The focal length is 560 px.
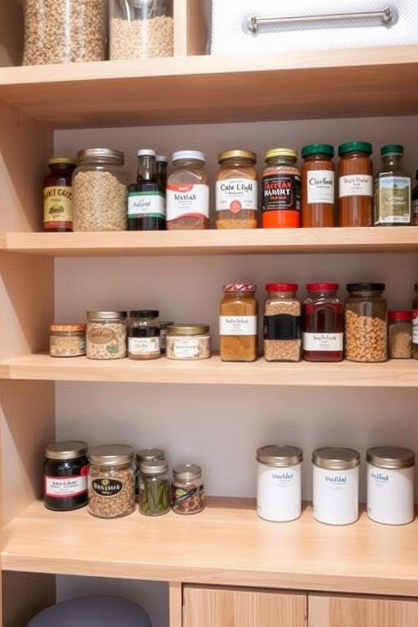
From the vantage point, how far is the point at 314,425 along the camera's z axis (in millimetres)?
1321

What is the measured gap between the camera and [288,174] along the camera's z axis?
109 centimetres

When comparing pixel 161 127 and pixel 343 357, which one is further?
pixel 161 127

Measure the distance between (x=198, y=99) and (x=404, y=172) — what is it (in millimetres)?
437

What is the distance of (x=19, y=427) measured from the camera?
4.12 feet

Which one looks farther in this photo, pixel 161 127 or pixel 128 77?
pixel 161 127

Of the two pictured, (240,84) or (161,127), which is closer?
(240,84)

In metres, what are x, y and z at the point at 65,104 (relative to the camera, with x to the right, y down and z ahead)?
(-0.30, -0.44, 1.20)

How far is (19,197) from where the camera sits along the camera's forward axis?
4.08 ft

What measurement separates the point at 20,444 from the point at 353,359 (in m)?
0.75

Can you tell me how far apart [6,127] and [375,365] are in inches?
35.0

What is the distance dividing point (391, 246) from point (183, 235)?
398 millimetres

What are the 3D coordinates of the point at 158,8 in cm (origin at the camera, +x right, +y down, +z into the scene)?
(-10, -60, 112)

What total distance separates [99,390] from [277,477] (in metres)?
0.50

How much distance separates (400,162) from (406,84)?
15cm

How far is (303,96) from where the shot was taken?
3.73ft

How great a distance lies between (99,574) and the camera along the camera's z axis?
105cm

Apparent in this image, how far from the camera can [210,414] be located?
1.36 m

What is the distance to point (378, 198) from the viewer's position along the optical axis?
3.55 feet

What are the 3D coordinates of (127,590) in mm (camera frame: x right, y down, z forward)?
(-200, 682, 1382)

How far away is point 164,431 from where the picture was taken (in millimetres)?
1382
